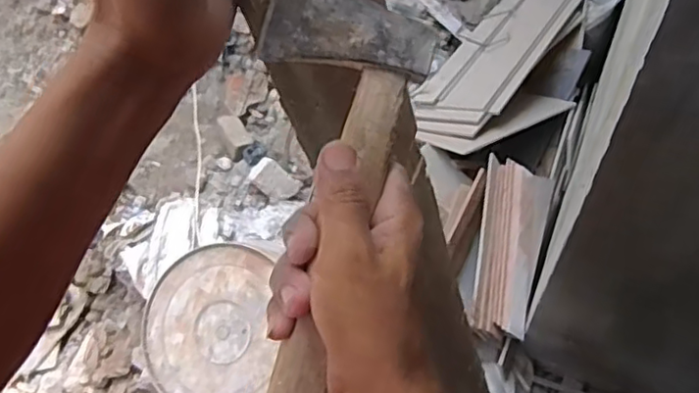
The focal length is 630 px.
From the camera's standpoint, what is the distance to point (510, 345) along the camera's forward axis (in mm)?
1394

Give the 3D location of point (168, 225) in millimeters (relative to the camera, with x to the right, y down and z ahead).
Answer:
(-442, 68, 1595)

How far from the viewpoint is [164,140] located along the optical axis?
2.12m

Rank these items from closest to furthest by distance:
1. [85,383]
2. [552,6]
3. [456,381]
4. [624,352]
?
1. [456,381]
2. [624,352]
3. [85,383]
4. [552,6]

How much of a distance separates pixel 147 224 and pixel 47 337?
1.249ft

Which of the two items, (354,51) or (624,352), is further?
(624,352)

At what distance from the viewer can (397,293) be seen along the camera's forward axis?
1.001 feet

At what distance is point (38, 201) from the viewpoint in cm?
28.8

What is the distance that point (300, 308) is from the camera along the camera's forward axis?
0.32 m

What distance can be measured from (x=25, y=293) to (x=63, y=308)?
5.224ft

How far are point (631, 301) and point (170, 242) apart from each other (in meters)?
1.06

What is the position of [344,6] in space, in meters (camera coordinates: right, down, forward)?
(-0.002, -0.109, 0.354)

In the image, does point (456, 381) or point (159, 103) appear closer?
point (159, 103)

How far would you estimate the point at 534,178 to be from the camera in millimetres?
1575

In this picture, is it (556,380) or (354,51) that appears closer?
(354,51)

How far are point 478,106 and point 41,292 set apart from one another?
1368 millimetres

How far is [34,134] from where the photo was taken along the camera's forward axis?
28.2 cm

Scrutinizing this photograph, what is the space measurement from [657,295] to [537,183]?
0.64 metres

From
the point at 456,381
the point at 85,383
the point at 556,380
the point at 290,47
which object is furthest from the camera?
the point at 85,383

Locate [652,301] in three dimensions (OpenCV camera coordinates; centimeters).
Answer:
(48.8, 16.7, 99.1)

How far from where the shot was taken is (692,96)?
0.59 metres

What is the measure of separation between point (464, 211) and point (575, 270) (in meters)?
0.47

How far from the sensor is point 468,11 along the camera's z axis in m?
1.99
